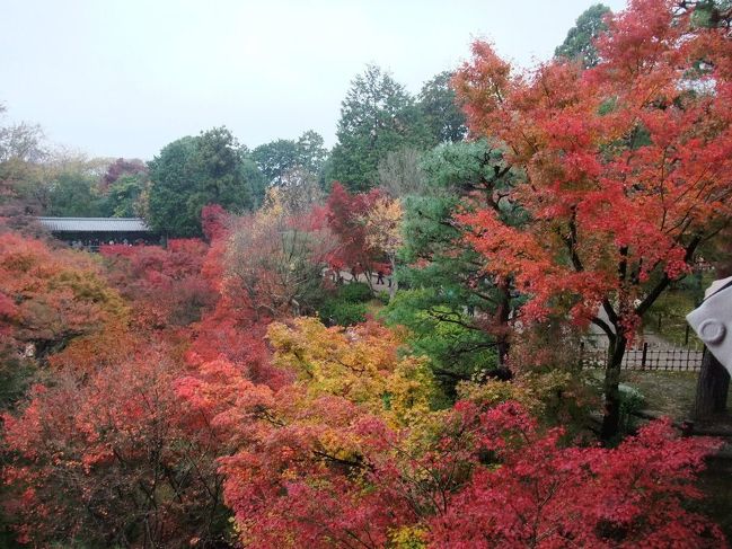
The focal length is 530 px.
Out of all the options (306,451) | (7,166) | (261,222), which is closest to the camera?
(306,451)

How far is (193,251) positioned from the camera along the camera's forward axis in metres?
26.5

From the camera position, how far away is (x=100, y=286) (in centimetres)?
2009

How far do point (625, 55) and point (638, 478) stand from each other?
897 cm

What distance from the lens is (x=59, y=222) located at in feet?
118

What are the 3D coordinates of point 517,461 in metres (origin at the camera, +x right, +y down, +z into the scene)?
(1.90, 2.35, 6.65)

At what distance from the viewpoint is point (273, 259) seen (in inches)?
856

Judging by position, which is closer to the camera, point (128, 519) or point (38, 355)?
point (128, 519)

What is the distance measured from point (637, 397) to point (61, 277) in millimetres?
18632

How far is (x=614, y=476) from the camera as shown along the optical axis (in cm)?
602

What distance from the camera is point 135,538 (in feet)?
38.4

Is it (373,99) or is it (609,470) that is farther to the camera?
(373,99)

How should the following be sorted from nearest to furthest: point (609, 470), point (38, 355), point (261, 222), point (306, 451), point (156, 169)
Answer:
1. point (609, 470)
2. point (306, 451)
3. point (38, 355)
4. point (261, 222)
5. point (156, 169)

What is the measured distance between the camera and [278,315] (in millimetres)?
21051

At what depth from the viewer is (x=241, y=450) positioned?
9.48 meters

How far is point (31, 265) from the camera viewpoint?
60.8ft

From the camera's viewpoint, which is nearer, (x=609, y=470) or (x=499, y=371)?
(x=609, y=470)

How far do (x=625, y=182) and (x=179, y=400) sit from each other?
948 cm

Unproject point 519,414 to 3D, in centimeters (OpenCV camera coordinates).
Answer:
(202, 184, 696)

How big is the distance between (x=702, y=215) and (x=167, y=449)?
10.5 meters

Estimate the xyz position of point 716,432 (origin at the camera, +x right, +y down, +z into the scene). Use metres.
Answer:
(6.75, 3.04, 10.19)

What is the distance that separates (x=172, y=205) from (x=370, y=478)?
3024 cm

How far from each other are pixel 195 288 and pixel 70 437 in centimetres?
1159
